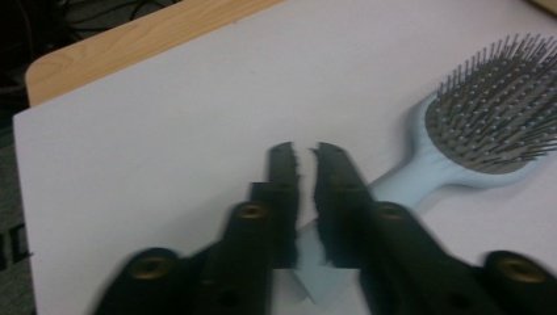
proximity winner pixel (364, 22) vs pixel (213, 213): Pixel (213, 213)
camera-to-hairbrush near (485, 124) distance: 0.159 metres
pixel (76, 12) range from camera: 1.377 metres
pixel (91, 17) distance from viewpoint: 1.353 metres
point-to-point distance pixel (76, 12)–the hairbrush near (485, 124): 1.780 metres
pixel (33, 240) z distance from camera: 0.175 metres
measured depth of pixel (153, 169): 0.194 metres
